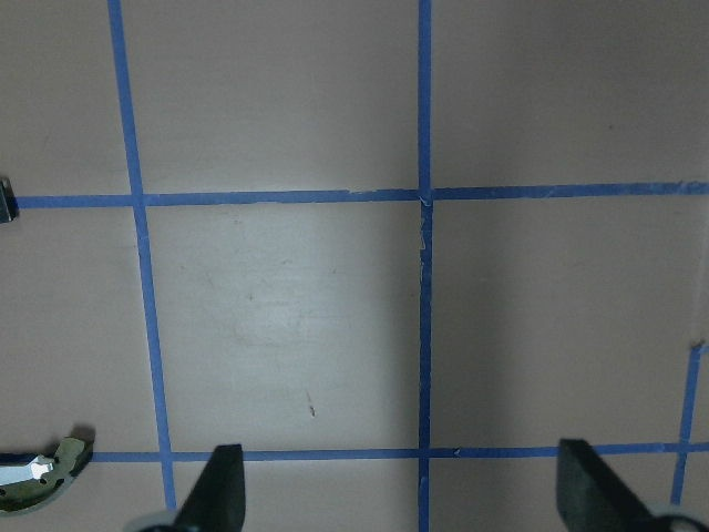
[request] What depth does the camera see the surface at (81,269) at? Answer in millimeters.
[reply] From the viewpoint of this photo, the surface at (81,269) is 443 millimeters away.
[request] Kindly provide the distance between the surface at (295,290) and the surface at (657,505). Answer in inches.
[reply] Measured point to point, the surface at (295,290) and the surface at (657,505) are 15.8 inches apart.
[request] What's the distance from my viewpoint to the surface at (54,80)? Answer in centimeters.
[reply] From the lens, the surface at (54,80) is about 40.9 centimeters away.
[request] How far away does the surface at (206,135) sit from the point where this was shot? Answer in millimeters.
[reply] The distance from the camera to the surface at (206,135) is 418 millimeters.
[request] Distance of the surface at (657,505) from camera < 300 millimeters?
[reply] No.
